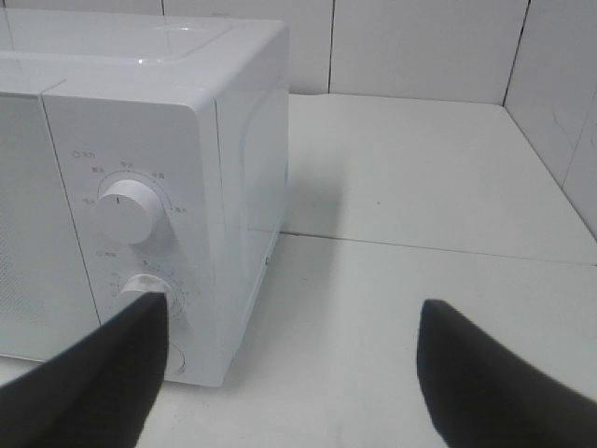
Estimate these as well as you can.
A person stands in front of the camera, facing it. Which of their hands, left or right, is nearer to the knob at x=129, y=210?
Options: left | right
right
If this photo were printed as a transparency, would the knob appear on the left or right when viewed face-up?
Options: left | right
left
